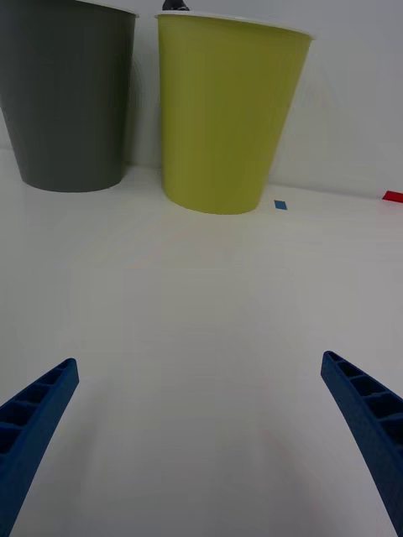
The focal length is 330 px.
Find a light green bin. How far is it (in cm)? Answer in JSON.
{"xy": [226, 103], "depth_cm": 39.1}
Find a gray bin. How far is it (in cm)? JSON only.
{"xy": [65, 85], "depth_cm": 39.9}
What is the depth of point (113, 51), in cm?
40.8
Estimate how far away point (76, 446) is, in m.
0.185
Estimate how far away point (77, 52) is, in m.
0.381
